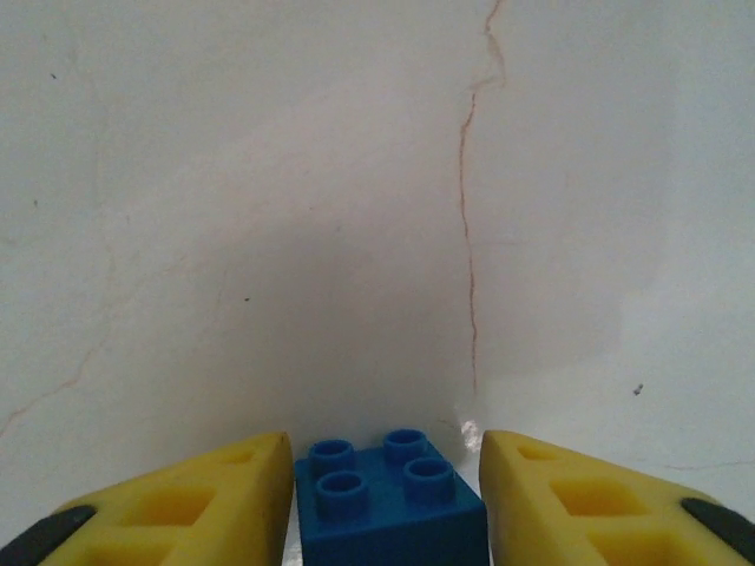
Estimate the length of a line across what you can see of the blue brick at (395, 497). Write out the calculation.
Actual size ≈ 3.2 cm
Edges: (297, 497), (478, 497)
Size in the image = 478 - 297 = 181 px
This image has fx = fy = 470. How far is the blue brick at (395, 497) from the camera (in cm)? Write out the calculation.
Depth = focal length * actual size / size in the image = 470 * 3.2 / 181 = 8.3 cm
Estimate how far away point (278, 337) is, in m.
0.10
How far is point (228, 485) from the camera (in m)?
0.07
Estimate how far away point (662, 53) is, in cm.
11.9
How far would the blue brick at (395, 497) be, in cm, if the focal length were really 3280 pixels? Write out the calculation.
Depth = focal length * actual size / size in the image = 3280 * 3.2 / 181 = 58.0 cm
